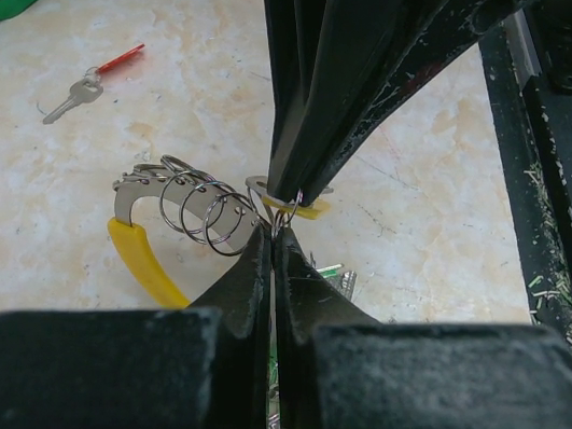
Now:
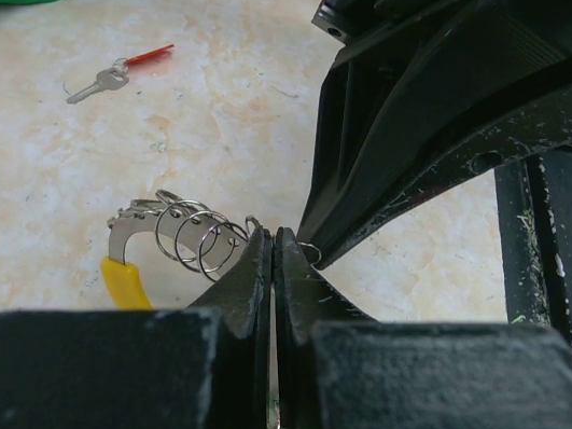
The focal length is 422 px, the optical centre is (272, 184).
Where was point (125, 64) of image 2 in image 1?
[97, 72]
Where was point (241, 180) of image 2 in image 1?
[233, 178]
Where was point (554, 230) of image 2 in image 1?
[564, 182]
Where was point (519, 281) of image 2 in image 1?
[533, 240]
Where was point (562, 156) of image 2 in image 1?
[565, 101]
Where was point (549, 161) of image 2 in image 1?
[552, 108]
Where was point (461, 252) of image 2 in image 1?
[469, 220]
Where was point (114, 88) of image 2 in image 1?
[90, 101]
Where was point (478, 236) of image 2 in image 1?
[485, 200]
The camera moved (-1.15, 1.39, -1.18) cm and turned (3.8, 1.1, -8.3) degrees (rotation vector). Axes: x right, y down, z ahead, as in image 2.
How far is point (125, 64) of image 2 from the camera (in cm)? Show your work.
Same point in image 1: (97, 72)
Lens distortion: small
Without the rotation = (97, 72) rotated by (-3.8, -1.1, 8.3) degrees = (106, 76)
Shift in x = 106 − 125 = -19 px
Pixels from centre = 106 − 272 = -166 px
Depth = (focal length × move right − pixels from centre × move ahead) ÷ shift = (422 × (-1.15) − (-166) × (-1.18)) ÷ (-19) = (-485.3 − 195.88) ÷ (-19) = -681.18 ÷ (-19) = 35.9 cm
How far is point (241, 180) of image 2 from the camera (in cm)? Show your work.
Same point in image 1: (233, 178)
Lens distortion: small
Without the rotation = (233, 178) rotated by (-3.8, -1.1, 8.3) degrees = (224, 200)
Shift in y = 200 − 180 = 20 px
Pixels from centre = 200 − 184 = 16 px
Depth = (focal length × move down − pixels from centre × move ahead) ÷ shift = (422 × 1.39 − 16 × (-1.18)) ÷ 20 = (586.58 − (-18.88)) ÷ 20 = 605.46 ÷ 20 = 30.3 cm
